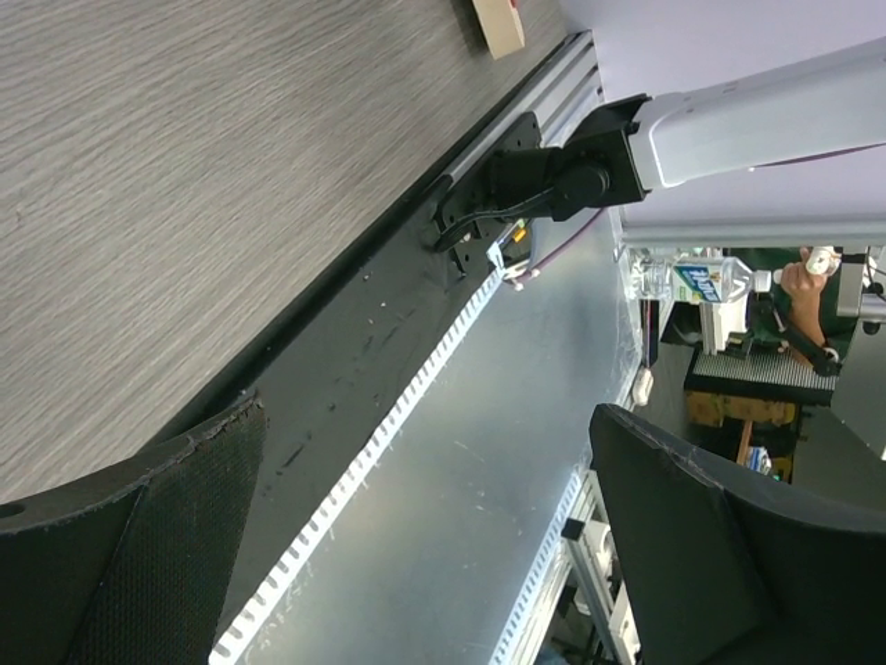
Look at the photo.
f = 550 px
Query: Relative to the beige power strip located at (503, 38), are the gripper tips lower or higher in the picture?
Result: The gripper tips are lower in the picture.
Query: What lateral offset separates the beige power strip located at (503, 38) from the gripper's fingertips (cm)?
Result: About 5.9 centimetres to the right, I think.
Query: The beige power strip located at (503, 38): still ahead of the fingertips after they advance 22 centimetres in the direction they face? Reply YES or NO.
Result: YES
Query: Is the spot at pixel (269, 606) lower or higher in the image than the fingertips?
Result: The spot at pixel (269, 606) is lower in the image.
